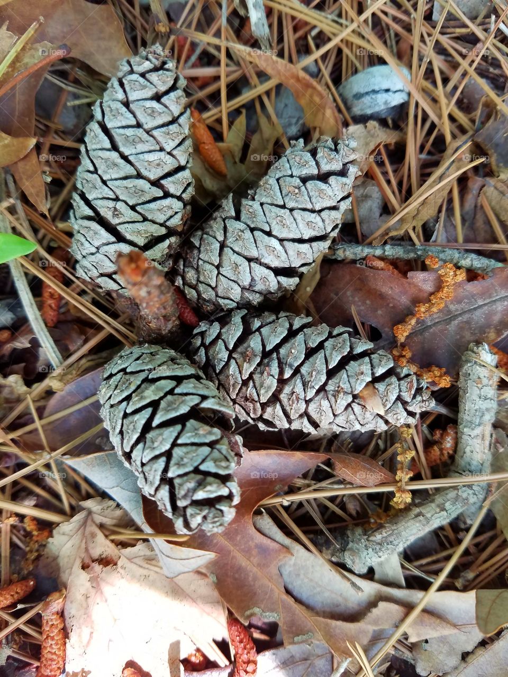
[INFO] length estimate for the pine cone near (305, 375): 0.07 metres
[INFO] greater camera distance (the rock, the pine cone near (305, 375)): the rock
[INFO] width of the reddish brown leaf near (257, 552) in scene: 0.06 metres
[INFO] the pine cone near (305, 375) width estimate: 0.03 metres
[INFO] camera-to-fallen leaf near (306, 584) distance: 0.18 metres
